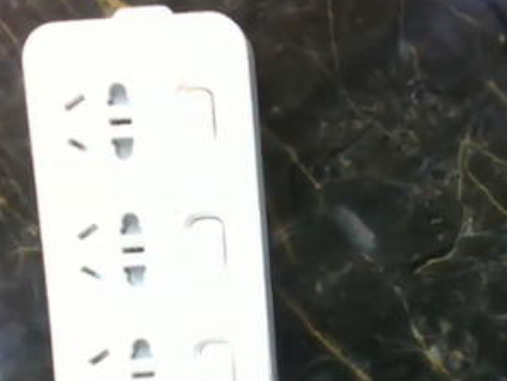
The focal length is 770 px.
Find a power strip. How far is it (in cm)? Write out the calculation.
Pixel: (139, 77)
Endpoints: (46, 273), (265, 252)
Size in pixels = √((265 − 46)² + (273 − 252)²) = 220 px
True size ≈ 7.1 cm
Distance from the camera = focal length × true size ÷ size in pixels = 770 × 7.1 ÷ 220 = 24.9 cm
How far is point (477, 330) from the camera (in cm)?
27.6
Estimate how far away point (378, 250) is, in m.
0.274
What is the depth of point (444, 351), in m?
0.277
